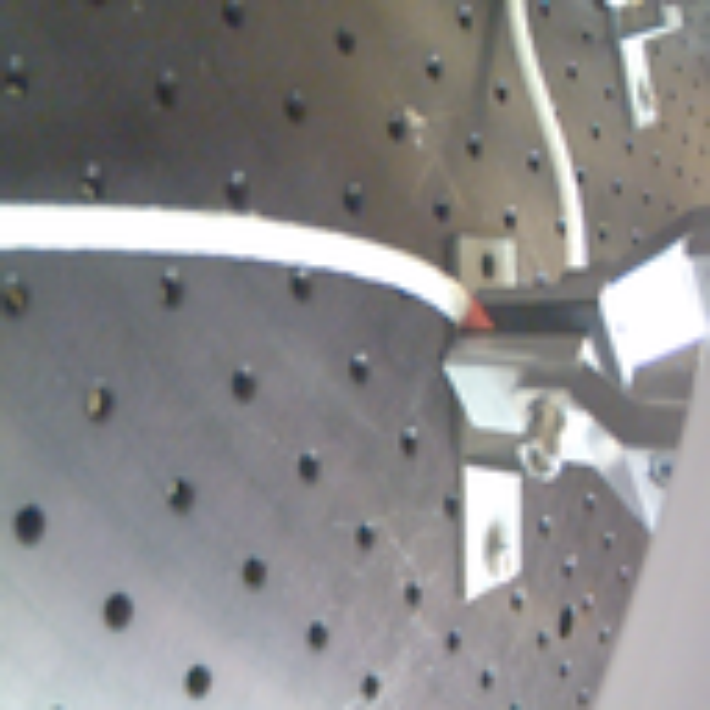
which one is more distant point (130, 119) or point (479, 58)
point (479, 58)
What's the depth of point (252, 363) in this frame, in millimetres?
136 millimetres
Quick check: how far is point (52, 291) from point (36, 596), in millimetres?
47 millimetres
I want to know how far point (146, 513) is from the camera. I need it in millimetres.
120 millimetres
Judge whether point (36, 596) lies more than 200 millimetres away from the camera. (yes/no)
no
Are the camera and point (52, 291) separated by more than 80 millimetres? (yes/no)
yes
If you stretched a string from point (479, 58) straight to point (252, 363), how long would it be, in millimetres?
116 millimetres
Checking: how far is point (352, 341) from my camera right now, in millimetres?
154 millimetres
